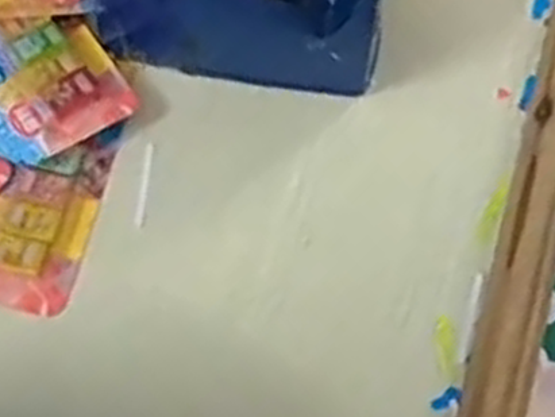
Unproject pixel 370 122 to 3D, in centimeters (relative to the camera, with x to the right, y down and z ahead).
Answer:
(4.6, -4.3, 50.8)

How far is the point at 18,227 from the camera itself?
482 millimetres

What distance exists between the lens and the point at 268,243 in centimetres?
49.1

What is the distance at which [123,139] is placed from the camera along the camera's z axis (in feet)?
1.651

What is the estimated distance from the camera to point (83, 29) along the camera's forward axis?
1.696 feet

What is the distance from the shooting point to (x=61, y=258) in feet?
1.587

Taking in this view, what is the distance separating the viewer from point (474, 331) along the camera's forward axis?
0.469 metres

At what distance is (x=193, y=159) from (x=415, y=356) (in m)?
0.141

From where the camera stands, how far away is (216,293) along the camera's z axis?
0.482 m

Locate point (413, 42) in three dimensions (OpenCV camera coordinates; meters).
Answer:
(0.070, -0.085, 0.519)

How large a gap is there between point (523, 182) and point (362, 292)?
0.306 ft

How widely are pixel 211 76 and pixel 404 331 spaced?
156 mm

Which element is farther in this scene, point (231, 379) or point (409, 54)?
point (409, 54)

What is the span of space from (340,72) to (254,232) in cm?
8.7

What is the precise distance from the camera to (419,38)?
52.0cm

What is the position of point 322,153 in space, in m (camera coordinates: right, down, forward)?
(0.022, -0.028, 0.506)

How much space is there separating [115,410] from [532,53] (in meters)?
0.271

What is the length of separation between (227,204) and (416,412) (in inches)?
5.14

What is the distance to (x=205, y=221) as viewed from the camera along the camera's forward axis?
494 millimetres
